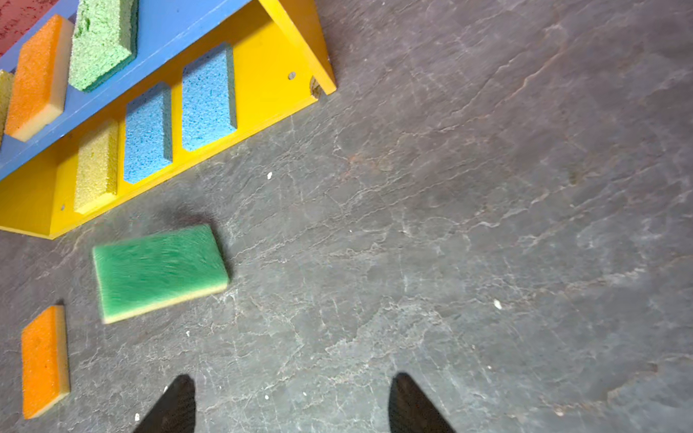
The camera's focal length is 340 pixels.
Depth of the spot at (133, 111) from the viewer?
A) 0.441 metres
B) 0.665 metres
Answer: A)
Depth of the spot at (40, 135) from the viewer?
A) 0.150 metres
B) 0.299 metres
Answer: B)
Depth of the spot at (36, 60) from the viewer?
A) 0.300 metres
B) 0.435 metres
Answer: A)
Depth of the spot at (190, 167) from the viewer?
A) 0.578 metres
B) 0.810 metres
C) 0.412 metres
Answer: C)
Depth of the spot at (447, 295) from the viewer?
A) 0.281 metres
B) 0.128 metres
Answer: A)
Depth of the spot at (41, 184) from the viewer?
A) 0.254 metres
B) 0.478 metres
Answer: B)
